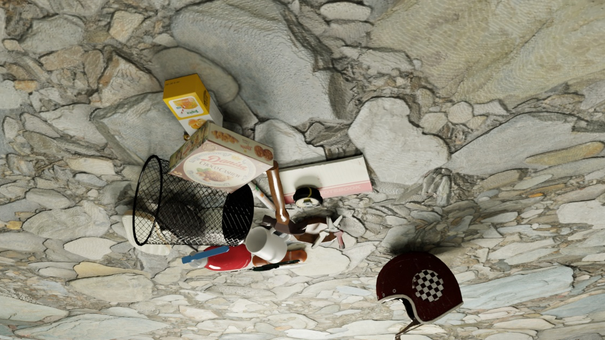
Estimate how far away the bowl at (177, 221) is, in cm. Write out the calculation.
Opposite edges: (158, 209), (203, 232)
Real size parallel to the image plane ~ 12.1 cm
Apparent size = sqrt((203 - 158)**2 + (232 - 209)**2) = 51 px
Focal length ~ 490 px
Distance from the camera = focal length * real size / apparent size = 490 * 12.1 / 51 = 116.3 cm
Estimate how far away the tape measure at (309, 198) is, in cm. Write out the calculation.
Opposite edges: (293, 198), (322, 198)
Real size parallel to the image plane ~ 6.7 cm
Apparent size = 322 - 293 = 29 px
Distance from the camera = focal length * real size / apparent size = 490 * 6.7 / 29 = 113.2 cm
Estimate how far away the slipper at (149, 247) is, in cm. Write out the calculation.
Opposite edges: (123, 215), (168, 255)
Real size parallel to the image plane ~ 15.4 cm
Apparent size = sqrt((168 - 123)**2 + (255 - 215)**2) = 60 px
Distance from the camera = focal length * real size / apparent size = 490 * 15.4 / 60 = 125.8 cm
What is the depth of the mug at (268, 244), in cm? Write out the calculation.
Opposite edges: (247, 234), (285, 256)
Real size parallel to the image plane ~ 11.5 cm
Apparent size = sqrt((285 - 247)**2 + (256 - 234)**2) = 44 px
Distance from the camera = focal length * real size / apparent size = 490 * 11.5 / 44 = 128.1 cm
